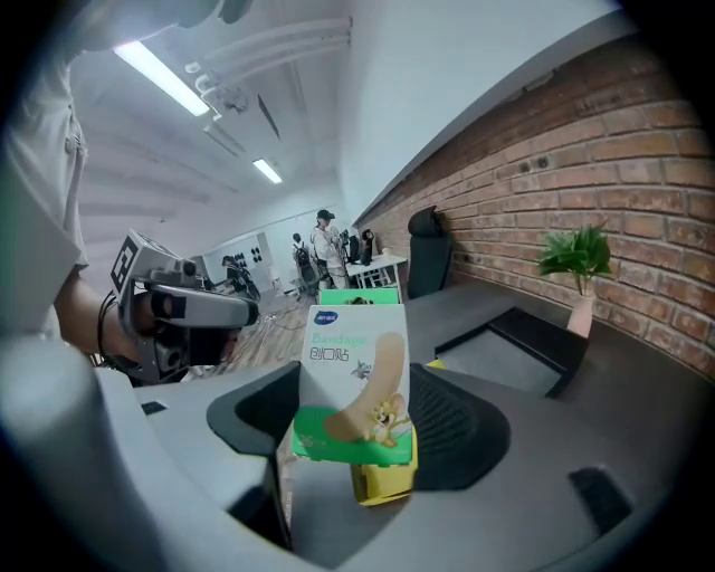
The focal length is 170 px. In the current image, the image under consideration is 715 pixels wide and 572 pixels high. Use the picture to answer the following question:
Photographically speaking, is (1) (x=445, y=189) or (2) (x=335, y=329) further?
(1) (x=445, y=189)

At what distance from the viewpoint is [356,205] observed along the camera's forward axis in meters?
2.51

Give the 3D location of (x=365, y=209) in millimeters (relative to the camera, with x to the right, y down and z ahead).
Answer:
(84, -972, 2109)

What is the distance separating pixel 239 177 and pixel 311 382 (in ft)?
16.44

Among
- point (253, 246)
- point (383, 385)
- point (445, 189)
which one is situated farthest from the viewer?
point (253, 246)

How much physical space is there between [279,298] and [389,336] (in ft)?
16.29

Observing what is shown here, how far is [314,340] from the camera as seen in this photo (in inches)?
3.88

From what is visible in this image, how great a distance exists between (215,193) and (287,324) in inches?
165.32

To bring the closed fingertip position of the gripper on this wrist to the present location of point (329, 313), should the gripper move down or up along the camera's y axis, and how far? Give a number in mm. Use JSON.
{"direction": "up", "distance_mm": 34}

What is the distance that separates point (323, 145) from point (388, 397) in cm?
386.0

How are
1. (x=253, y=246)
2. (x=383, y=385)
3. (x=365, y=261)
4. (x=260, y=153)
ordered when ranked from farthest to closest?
(x=253, y=246), (x=260, y=153), (x=365, y=261), (x=383, y=385)

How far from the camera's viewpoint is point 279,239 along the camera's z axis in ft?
13.83

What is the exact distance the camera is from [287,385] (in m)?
0.08

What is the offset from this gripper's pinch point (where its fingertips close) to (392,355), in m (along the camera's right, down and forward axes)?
(0.026, -0.011, -0.014)

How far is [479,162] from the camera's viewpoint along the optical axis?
49.3 centimetres

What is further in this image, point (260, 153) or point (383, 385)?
point (260, 153)

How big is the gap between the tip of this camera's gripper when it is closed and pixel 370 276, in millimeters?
1579

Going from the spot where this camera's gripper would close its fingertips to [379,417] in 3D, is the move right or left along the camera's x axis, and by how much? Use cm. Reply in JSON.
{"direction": "right", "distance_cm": 1.8}

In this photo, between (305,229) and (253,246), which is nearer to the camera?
(305,229)

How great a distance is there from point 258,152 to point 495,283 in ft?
11.02

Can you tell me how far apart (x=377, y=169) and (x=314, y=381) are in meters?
1.54

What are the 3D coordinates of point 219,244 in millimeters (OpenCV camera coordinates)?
(-3987, -1127, 3954)

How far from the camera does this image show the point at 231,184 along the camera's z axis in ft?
11.18

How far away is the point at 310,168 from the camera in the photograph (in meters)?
3.65

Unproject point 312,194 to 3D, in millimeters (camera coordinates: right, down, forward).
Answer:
(-1190, -2240, 3904)

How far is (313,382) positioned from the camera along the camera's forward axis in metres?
0.09

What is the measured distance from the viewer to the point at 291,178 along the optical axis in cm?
370.6
